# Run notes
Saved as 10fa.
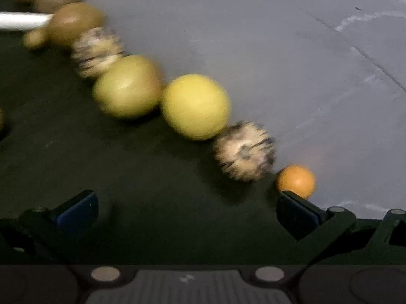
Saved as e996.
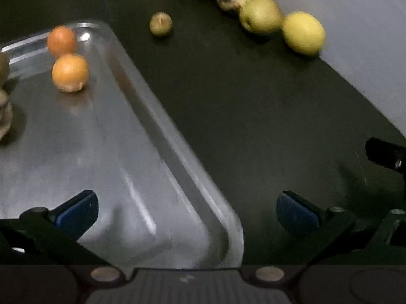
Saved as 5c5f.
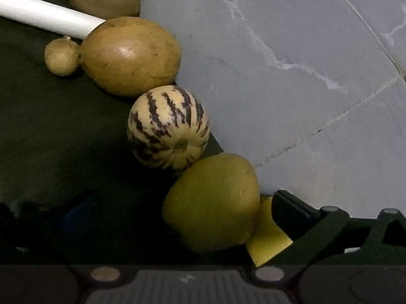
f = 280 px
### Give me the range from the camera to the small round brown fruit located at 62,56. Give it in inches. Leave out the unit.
6.7

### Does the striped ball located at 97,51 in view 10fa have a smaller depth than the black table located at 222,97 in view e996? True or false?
True.

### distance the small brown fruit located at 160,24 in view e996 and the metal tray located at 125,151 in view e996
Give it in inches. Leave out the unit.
6.2

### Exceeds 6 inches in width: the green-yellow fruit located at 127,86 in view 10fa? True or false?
False.

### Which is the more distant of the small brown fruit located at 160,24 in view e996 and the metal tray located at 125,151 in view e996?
small brown fruit

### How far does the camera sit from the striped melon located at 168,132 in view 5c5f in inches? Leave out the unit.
5.9

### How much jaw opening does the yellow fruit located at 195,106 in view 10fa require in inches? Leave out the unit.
2.4

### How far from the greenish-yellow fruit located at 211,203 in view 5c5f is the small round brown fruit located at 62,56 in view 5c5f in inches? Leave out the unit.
5.2

